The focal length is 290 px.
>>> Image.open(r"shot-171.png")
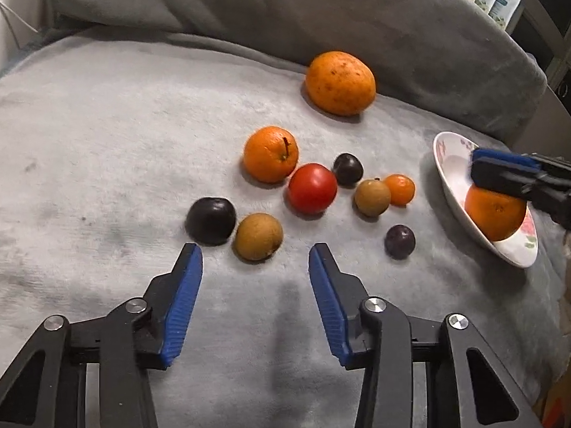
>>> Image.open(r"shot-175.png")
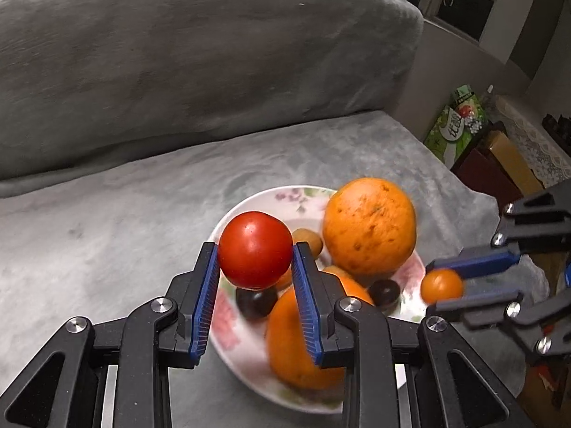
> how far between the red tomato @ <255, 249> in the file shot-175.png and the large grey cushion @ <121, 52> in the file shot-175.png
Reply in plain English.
About 17.3 cm apart.
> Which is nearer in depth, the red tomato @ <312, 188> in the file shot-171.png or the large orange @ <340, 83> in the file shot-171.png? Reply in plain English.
Closer: the red tomato
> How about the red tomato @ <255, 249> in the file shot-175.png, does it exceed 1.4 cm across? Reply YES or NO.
YES
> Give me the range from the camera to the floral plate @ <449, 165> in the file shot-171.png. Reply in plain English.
About 26.5 cm.
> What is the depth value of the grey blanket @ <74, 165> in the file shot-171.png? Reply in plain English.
About 15.5 cm from the camera.
